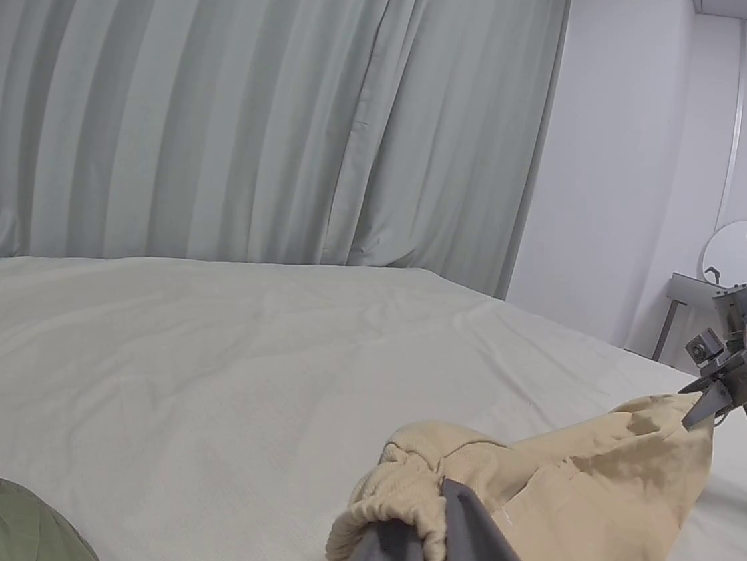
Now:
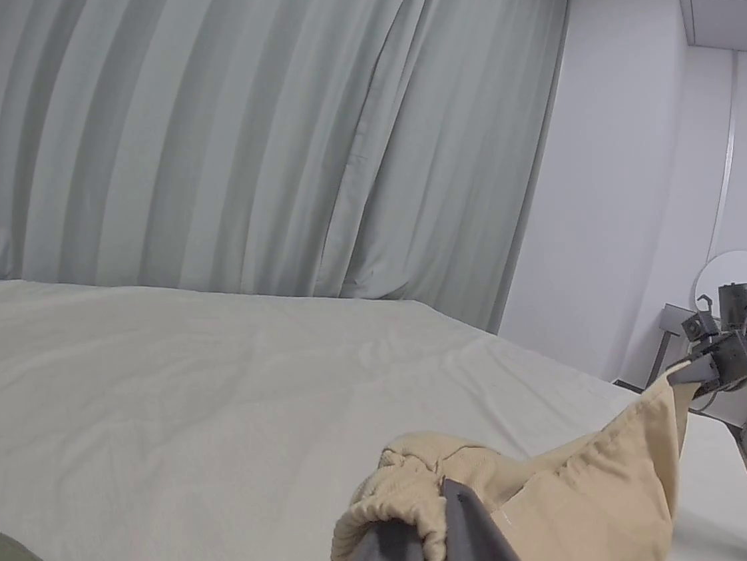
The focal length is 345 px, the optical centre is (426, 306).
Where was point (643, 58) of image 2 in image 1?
[649, 26]
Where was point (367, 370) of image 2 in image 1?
[376, 329]
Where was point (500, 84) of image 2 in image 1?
[503, 51]
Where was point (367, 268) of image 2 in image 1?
[373, 236]
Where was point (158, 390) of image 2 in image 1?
[169, 347]
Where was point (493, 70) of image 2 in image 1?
[496, 37]
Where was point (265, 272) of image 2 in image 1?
[272, 243]
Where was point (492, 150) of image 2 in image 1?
[497, 117]
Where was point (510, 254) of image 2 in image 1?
[516, 223]
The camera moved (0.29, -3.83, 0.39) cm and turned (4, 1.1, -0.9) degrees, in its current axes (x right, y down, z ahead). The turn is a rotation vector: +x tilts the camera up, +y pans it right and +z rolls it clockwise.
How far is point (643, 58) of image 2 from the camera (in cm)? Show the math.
Match in image 1: (649, 26)
Lens distortion: too large to triangulate
Depth by eye ≈ 174.7 cm
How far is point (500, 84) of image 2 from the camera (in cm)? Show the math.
Match in image 1: (503, 51)
Lens distortion: too large to triangulate
Depth by eye ≈ 167.2 cm
